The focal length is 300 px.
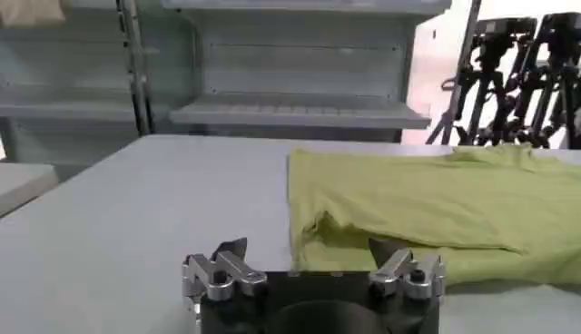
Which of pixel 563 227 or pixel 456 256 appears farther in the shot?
pixel 563 227

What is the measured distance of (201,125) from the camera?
1.37 m

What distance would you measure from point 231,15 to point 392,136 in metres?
0.88

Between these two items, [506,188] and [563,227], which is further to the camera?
[506,188]

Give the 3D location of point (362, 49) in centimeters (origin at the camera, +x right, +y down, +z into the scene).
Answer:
(30.5, -51.9, 127.8)

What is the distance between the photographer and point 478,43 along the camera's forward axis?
1.11m

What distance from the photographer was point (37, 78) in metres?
1.36

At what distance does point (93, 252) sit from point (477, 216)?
0.39 metres

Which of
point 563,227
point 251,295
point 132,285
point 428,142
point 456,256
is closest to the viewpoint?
point 251,295

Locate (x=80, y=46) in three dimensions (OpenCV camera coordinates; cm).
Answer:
(-93.0, -54.6, 130.8)

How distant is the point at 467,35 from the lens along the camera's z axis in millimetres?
831

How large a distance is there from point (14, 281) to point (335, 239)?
263mm

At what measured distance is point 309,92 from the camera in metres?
1.35

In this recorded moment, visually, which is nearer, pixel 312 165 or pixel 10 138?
pixel 312 165

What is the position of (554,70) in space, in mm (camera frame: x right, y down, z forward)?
(985, -376, 1116)

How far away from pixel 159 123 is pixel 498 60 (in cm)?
122.5

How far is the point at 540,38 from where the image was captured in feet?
3.42

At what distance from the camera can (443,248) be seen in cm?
27.8

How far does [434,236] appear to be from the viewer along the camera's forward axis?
29.3 centimetres

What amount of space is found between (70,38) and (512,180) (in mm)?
1658

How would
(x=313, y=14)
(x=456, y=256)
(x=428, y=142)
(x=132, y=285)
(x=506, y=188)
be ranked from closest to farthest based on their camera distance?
1. (x=132, y=285)
2. (x=456, y=256)
3. (x=506, y=188)
4. (x=313, y=14)
5. (x=428, y=142)

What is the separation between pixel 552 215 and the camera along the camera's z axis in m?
0.34

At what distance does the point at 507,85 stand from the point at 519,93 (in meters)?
0.17
